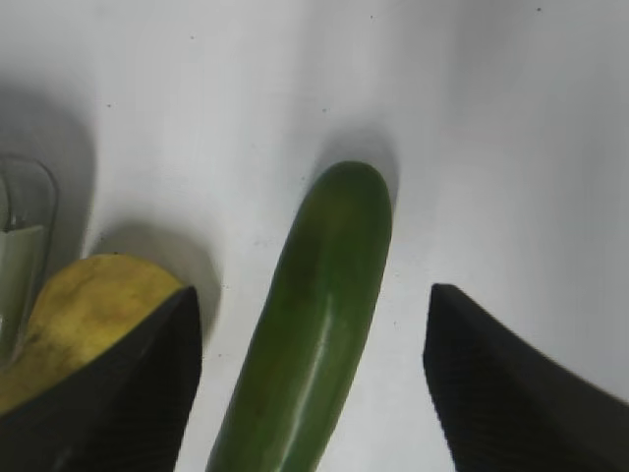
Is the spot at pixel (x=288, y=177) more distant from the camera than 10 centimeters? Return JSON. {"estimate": true}
